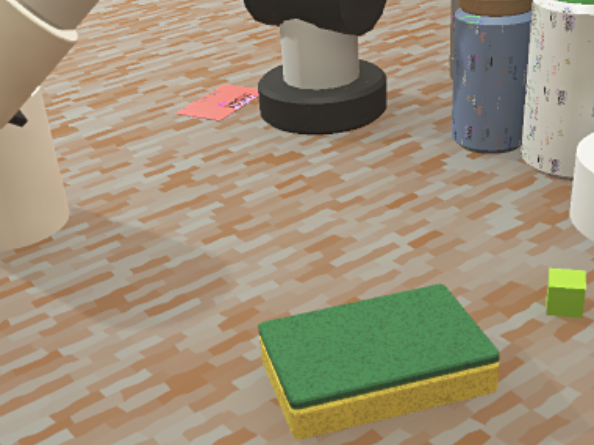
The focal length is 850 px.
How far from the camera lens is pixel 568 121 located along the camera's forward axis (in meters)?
0.632

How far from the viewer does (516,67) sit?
2.202ft

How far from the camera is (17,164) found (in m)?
0.601

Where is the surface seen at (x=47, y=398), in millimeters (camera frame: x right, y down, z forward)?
(-140, 99, 470)

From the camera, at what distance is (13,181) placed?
603mm

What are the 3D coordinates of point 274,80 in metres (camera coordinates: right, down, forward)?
(-0.021, -0.133, 0.803)

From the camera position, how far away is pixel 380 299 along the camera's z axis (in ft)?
1.599

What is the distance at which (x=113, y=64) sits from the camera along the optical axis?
995 millimetres

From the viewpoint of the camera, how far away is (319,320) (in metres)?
0.472

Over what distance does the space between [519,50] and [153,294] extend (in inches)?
13.31

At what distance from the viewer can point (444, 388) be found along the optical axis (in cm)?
43.6

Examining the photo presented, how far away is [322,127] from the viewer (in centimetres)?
76.4

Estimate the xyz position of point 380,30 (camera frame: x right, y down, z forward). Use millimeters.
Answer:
(100, -230, 1038)
